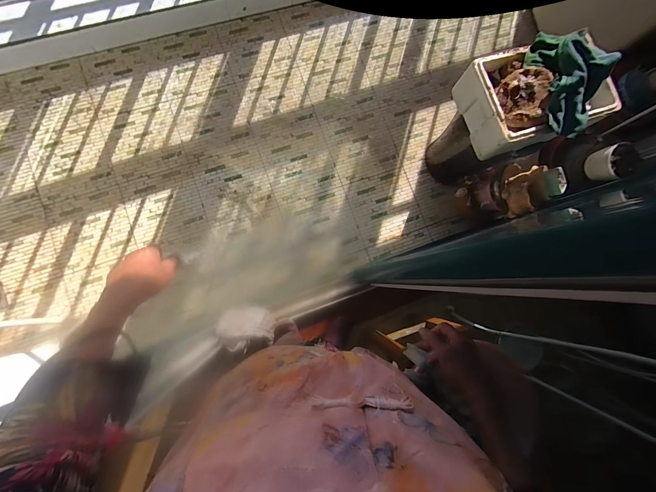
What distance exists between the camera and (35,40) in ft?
4.027

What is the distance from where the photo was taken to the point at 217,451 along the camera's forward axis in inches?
7.54

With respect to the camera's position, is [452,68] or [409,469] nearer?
[409,469]

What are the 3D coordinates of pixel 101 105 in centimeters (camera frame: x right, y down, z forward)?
(-97.8, -60.6, 129.3)

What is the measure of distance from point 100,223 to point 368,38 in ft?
4.801

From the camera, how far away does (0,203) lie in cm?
121.3

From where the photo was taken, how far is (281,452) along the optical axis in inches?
7.05

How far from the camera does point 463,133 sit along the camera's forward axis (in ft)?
3.613

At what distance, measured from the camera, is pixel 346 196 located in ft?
4.402

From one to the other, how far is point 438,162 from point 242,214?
87.6 cm

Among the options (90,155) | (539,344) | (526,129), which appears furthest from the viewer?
(90,155)

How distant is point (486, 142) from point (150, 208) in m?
1.283

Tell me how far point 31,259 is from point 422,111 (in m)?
1.796

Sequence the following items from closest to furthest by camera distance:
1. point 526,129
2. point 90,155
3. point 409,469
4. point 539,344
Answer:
point 409,469, point 526,129, point 539,344, point 90,155

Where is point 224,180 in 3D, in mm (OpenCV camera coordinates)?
(-453, -284, 1302)

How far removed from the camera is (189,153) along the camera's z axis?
129.5 centimetres

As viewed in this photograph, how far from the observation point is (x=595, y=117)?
0.897 meters

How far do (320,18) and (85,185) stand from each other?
130.2 cm

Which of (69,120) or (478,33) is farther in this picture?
(478,33)

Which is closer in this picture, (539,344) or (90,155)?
(539,344)

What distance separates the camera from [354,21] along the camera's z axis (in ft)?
4.662

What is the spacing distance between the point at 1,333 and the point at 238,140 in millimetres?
1209

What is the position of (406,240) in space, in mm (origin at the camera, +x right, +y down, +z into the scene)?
(355, -26, 1347)
